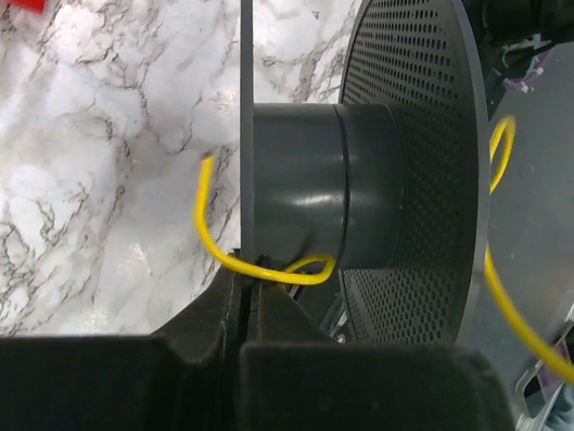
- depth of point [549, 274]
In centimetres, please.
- Approximately 66.9 cm
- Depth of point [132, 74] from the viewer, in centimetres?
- Approximately 32.5 cm
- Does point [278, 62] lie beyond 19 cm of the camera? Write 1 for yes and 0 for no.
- 1
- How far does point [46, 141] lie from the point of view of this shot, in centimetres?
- Approximately 30.1 cm
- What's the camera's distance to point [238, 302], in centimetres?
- Approximately 10.2 cm
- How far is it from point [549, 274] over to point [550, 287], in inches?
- Approximately 0.9 in
